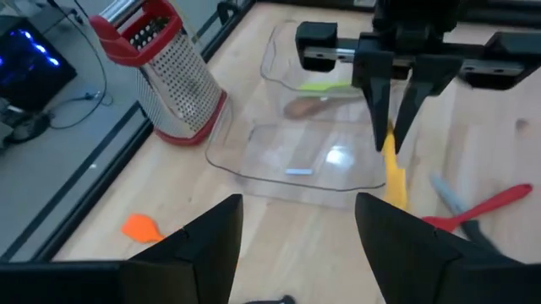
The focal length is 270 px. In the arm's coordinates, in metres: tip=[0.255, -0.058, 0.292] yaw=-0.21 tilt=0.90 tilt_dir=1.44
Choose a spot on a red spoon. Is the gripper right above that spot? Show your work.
Red spoon: pixel (510, 195)
Spot straight below the gripper: (304, 286)
Gap right in the image ≈ 0.299 m
Gap up in the image ≈ 0.110 m
Image right, in the arm's axes = (cos(yaw), sin(yaw)) = (cos(-0.21), sin(-0.21)) = (0.978, -0.208)
Image up, in the arm's axes = (-sin(yaw), cos(yaw)) = (0.208, 0.978)
Move = gap right × image right + gap up × image up = 0.299 × (0.978, -0.208) + 0.110 × (0.208, 0.978) = (0.315, 0.045) m
Goal = tip + move = (0.255, -0.058) + (0.315, 0.045) = (0.570, -0.013) m
Distance to move = √(0.315² + 0.045²) = 0.318 m
Lined up (within 0.02 m)? 0.318 ≥ 0.02, so no
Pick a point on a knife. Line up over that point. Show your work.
Knife: pixel (451, 199)
Spot straight below the gripper: (304, 286)
Gap right in the image ≈ 0.223 m
Gap up in the image ≈ 0.111 m
Image right, in the arm's axes = (cos(yaw), sin(yaw)) = (cos(-0.21), sin(-0.21)) = (0.978, -0.208)
Image up, in the arm's axes = (-sin(yaw), cos(yaw)) = (0.208, 0.978)
Move = gap right × image right + gap up × image up = 0.223 × (0.978, -0.208) + 0.111 × (0.208, 0.978) = (0.241, 0.062) m
Goal = tip + move = (0.255, -0.058) + (0.241, 0.062) = (0.496, 0.004) m
Distance to move = √(0.241² + 0.062²) = 0.249 m
Lined up before the move (within 0.02 m)? 0.249 ≥ 0.02, so no
